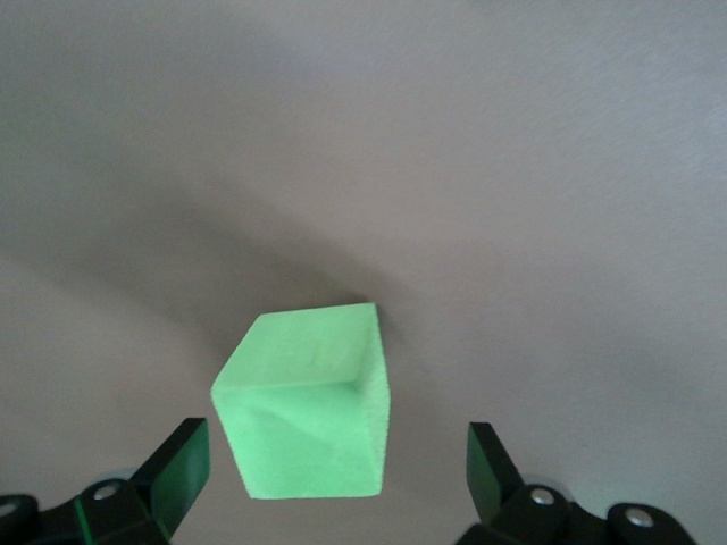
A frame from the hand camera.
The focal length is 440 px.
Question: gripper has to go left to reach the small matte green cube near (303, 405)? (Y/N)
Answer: Y

